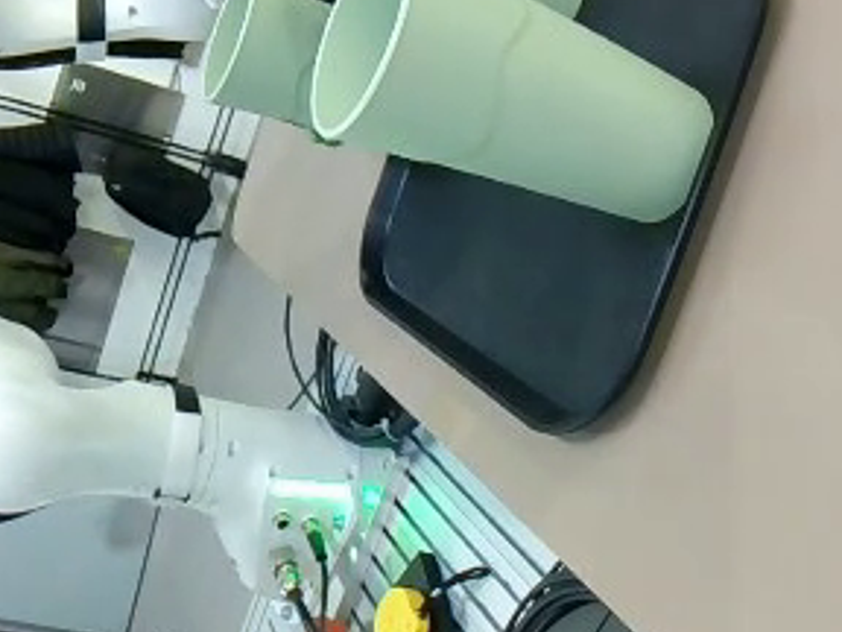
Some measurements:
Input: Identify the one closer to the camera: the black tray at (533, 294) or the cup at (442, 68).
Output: cup
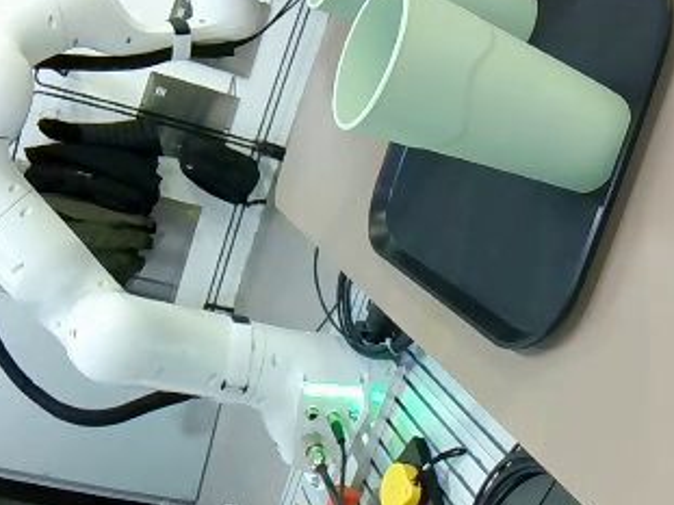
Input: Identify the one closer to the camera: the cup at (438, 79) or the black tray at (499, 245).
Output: cup
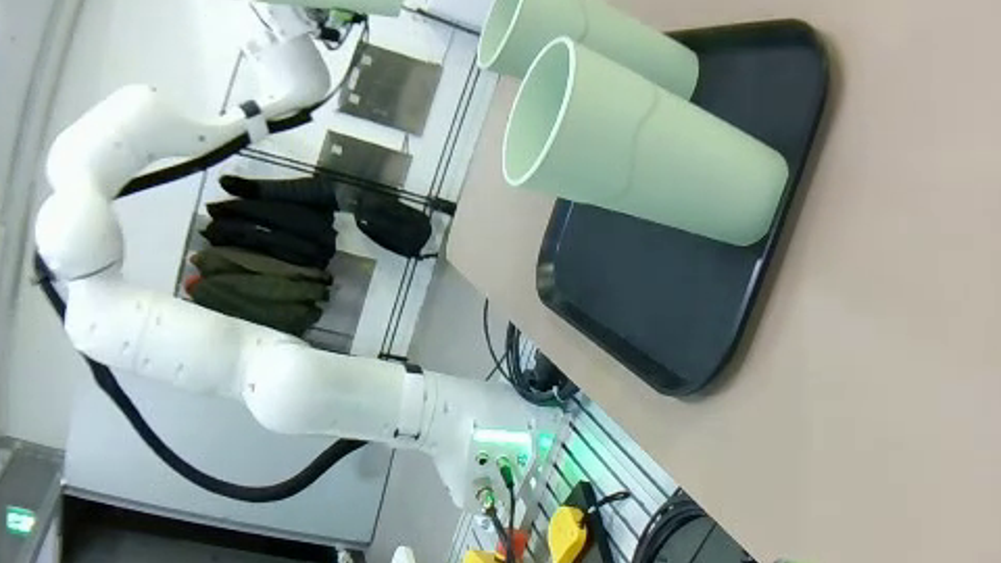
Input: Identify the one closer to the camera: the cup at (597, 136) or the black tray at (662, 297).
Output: cup
